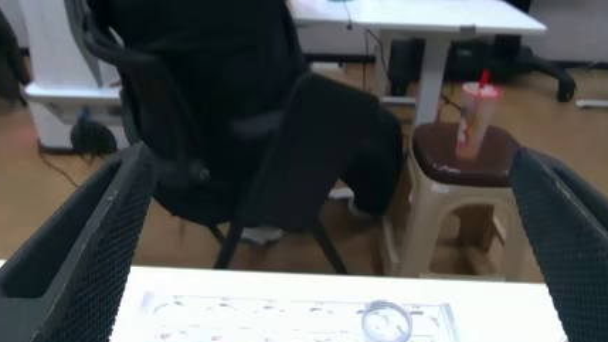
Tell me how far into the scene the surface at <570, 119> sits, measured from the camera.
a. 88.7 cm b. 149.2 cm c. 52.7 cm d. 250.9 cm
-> d. 250.9 cm
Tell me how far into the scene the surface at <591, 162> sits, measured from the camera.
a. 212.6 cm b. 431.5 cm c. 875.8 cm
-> a. 212.6 cm
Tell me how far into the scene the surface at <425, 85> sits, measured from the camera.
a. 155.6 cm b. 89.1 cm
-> a. 155.6 cm
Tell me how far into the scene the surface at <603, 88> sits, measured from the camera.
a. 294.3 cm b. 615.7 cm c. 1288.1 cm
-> a. 294.3 cm
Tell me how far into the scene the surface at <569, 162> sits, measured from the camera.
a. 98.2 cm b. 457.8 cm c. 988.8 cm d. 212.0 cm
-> d. 212.0 cm
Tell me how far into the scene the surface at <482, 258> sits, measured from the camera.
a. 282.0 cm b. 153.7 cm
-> b. 153.7 cm
